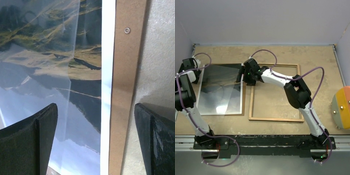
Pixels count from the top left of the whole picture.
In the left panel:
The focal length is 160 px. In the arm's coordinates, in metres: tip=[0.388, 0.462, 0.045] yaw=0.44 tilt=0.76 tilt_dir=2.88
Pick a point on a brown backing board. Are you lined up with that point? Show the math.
Brown backing board: pixel (124, 73)
Spot straight below the gripper: (109, 96)
Offset right in the image: about 0.015 m
Offset up in the image: about 0.029 m
Image right, in the arm's axes = (cos(yaw), sin(yaw)) = (cos(0.44), sin(0.44)) = (0.905, 0.426)
Image up, in the arm's axes = (-sin(yaw), cos(yaw)) = (-0.426, 0.905)
Move = offset right * image right + offset up * image up = 0.015 * (0.905, 0.426) + 0.029 * (-0.426, 0.905) = (0.001, 0.033) m
Target = tip + move = (0.388, 0.462) + (0.001, 0.033) = (0.389, 0.495) m
Distance to move = sqrt(0.001^2 + 0.033^2) = 0.033 m
Lined up (within 0.02 m)? 0.033 >= 0.02, so no
